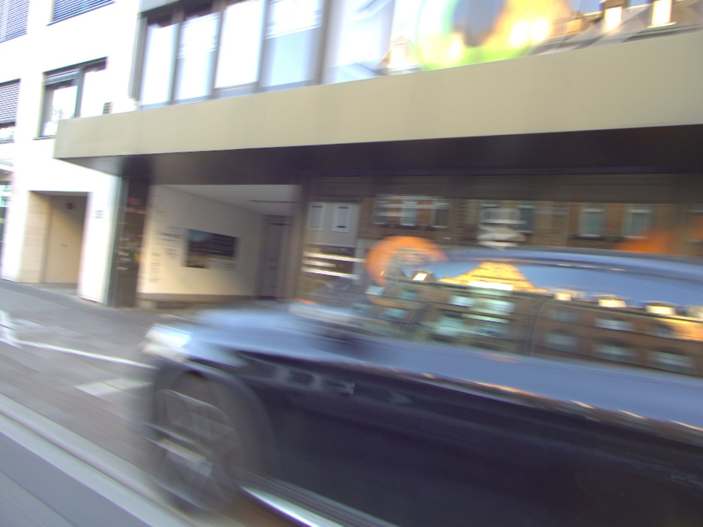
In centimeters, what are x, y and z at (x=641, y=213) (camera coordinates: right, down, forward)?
(413, -69, 649)

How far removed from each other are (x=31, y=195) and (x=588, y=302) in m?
14.6

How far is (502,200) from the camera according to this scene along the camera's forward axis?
22.1 feet

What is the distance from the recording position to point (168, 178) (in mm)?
10749

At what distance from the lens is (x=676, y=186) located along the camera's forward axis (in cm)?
507

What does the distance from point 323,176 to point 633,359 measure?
617 centimetres

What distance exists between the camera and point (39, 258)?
40.6 feet

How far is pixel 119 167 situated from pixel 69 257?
6792 mm

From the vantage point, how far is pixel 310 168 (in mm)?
6933

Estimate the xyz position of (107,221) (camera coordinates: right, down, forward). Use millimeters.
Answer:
(-5872, -977, 10103)

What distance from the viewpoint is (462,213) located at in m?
7.25

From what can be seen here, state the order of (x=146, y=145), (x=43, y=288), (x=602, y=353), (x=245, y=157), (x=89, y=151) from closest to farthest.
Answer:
1. (x=602, y=353)
2. (x=245, y=157)
3. (x=146, y=145)
4. (x=89, y=151)
5. (x=43, y=288)

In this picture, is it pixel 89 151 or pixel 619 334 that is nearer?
pixel 619 334

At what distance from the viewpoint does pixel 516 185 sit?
6.11 meters

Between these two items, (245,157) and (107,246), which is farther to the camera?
(107,246)

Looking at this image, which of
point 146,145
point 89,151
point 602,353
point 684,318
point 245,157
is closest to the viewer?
point 684,318

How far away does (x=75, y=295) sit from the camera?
11375 millimetres

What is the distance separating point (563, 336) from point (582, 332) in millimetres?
77

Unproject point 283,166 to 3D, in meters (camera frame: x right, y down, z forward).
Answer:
(-1.08, -1.47, 6.82)

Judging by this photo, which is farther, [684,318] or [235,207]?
[235,207]

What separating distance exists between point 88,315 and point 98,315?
190 millimetres

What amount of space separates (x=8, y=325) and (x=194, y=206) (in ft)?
18.4

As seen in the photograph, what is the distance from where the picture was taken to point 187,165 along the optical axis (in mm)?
11308
